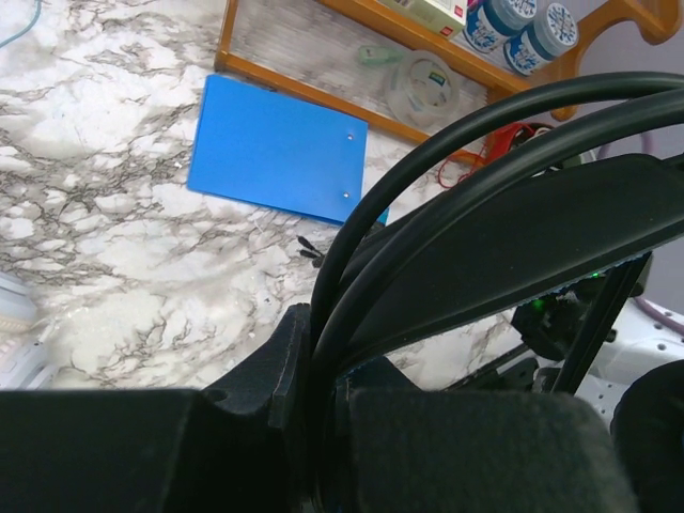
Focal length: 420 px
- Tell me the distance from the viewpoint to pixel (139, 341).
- 17.8 inches
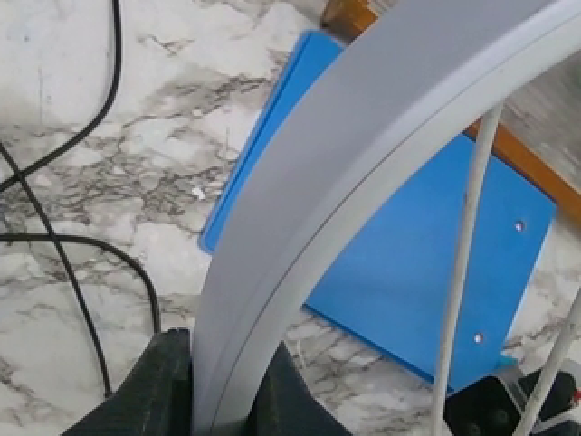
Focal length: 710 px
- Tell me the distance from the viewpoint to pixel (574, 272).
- 22.5 inches
